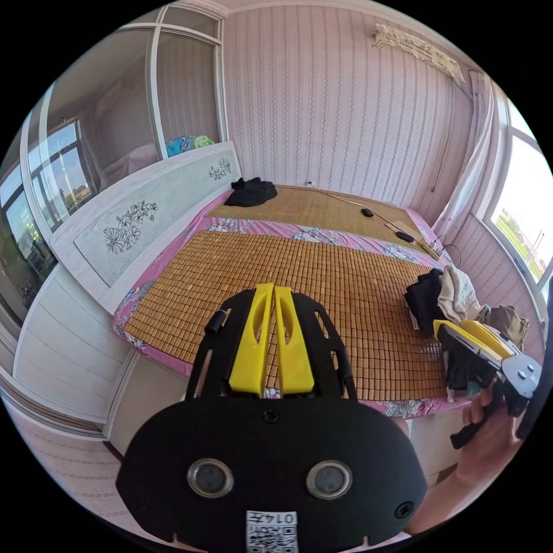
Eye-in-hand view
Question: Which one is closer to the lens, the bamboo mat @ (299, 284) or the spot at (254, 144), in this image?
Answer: the bamboo mat @ (299, 284)

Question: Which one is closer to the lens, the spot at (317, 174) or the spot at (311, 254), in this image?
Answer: the spot at (311, 254)

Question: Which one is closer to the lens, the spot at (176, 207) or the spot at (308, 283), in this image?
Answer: the spot at (308, 283)

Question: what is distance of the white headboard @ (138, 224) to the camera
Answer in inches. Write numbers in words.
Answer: thirty-nine inches

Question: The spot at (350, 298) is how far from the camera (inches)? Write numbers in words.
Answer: thirty-seven inches

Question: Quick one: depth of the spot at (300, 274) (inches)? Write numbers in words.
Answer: forty-two inches

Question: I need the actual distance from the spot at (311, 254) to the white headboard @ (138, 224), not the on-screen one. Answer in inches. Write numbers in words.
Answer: fifty-three inches

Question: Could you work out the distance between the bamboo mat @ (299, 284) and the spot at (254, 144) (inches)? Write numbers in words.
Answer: eighty-five inches

